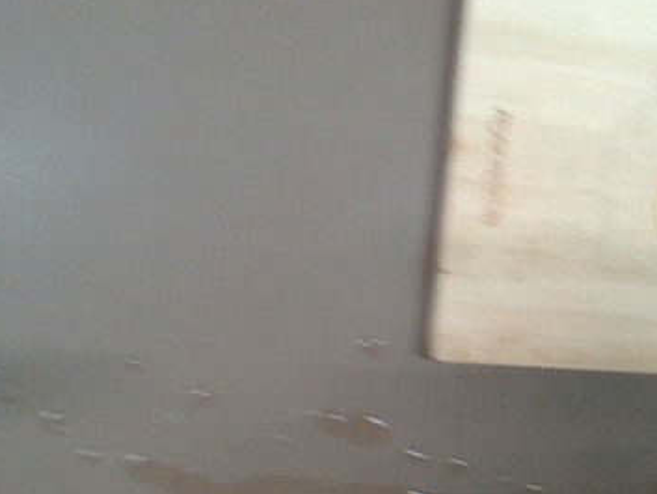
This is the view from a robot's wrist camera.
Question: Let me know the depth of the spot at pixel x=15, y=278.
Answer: Somewhere near 42.5 centimeters.

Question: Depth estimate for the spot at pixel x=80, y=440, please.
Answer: Depth: 43.3 centimeters.

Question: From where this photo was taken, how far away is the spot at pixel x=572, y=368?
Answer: Its depth is about 44.5 centimeters.

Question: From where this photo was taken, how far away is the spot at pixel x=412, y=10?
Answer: Maybe 43.4 centimeters.

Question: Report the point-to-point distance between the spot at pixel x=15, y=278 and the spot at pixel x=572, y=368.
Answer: I get 33.9 centimeters.

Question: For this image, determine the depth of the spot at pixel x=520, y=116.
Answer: Roughly 43.3 centimeters from the viewpoint.

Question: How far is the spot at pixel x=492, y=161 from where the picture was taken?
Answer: About 43.3 centimeters from the camera.

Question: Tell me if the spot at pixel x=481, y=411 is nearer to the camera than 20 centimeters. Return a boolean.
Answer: False

